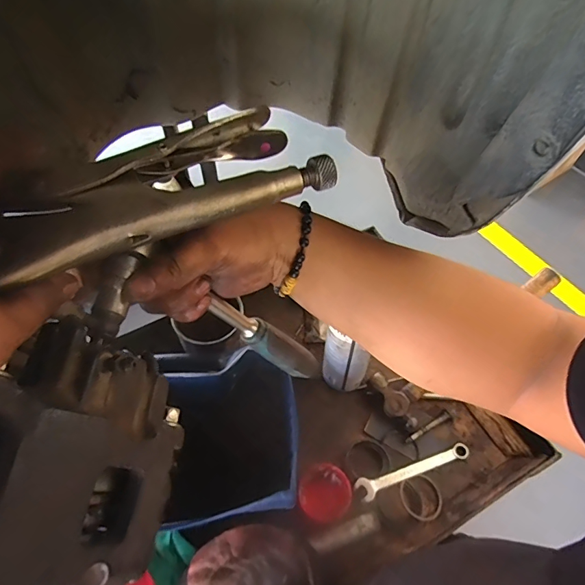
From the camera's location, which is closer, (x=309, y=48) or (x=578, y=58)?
(x=578, y=58)

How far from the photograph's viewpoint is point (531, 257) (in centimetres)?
173.8

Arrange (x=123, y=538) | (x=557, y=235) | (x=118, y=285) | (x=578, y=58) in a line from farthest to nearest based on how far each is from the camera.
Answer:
(x=557, y=235), (x=118, y=285), (x=123, y=538), (x=578, y=58)

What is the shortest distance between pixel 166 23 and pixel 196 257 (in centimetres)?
24.1

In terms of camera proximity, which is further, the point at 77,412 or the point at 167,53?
the point at 167,53

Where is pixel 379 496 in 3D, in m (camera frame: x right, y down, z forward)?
(0.114, 0.268, 0.561)

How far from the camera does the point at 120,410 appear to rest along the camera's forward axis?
219 millimetres

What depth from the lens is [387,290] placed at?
311 mm

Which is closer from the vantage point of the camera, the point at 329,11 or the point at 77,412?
the point at 77,412

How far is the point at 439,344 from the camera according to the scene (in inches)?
12.58

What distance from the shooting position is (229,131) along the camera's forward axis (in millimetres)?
232

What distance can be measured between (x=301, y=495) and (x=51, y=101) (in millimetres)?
499

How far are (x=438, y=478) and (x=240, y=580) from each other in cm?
29.0

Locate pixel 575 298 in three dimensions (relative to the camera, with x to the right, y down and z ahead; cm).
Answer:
(107.7, 2.2, 162.8)

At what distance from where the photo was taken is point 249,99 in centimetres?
45.1

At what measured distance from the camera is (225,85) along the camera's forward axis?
1.429ft

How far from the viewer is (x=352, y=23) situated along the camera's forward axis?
1.157 ft

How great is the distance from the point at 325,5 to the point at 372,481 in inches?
21.31

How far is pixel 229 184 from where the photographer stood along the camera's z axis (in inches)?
8.26

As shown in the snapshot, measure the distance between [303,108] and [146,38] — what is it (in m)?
0.164

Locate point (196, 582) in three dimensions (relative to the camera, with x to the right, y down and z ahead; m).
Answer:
(-0.106, 0.321, 0.472)

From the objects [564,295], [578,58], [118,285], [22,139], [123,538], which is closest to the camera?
[578,58]

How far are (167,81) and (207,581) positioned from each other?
0.528m
